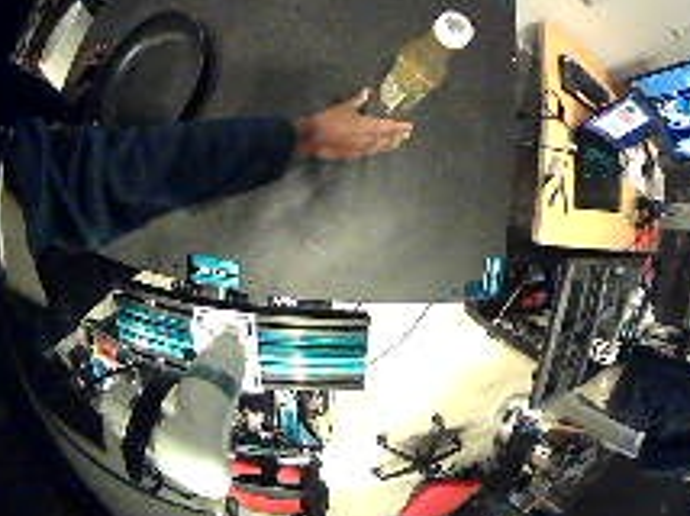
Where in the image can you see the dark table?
[346,240]

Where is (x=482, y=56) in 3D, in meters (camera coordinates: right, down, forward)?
(0.280, -0.440, 0.359)

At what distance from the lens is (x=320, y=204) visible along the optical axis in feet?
1.314

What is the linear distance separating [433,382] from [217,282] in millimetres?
1342

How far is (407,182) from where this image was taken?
0.405 metres

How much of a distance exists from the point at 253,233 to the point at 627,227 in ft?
4.090

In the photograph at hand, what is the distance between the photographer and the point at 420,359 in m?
1.287

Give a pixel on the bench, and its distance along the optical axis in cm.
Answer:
(298, 11), 32.6 cm

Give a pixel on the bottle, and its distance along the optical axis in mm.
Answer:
(420, 66), 224 mm

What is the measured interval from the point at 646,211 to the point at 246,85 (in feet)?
5.042

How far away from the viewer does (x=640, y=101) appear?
21.4 cm

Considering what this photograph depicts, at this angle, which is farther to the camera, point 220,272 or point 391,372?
point 391,372

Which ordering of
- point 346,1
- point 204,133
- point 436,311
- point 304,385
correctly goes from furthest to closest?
point 436,311 → point 304,385 → point 346,1 → point 204,133

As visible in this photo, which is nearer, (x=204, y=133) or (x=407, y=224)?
(x=204, y=133)

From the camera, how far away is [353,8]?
0.328 metres

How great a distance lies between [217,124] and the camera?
0.234 meters

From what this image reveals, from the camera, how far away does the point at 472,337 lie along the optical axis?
129.9 centimetres

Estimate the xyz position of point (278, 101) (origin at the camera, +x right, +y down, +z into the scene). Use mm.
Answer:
(-126, -247, 362)

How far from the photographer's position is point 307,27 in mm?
335

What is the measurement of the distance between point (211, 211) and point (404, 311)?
101.1cm
